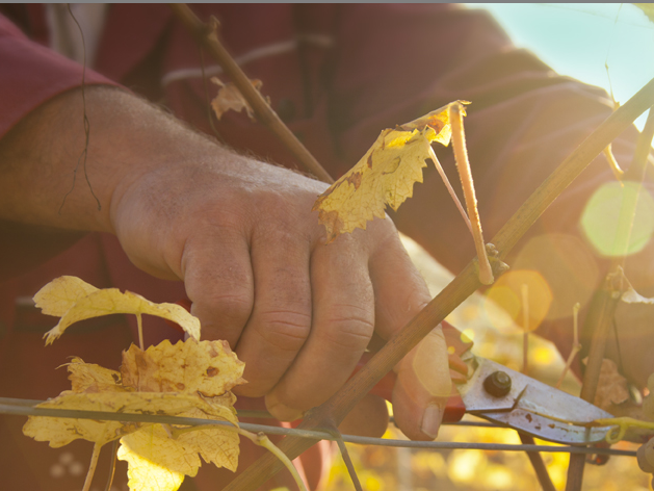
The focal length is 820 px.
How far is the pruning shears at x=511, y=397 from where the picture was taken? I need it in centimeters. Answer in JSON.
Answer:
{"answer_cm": 35.2}
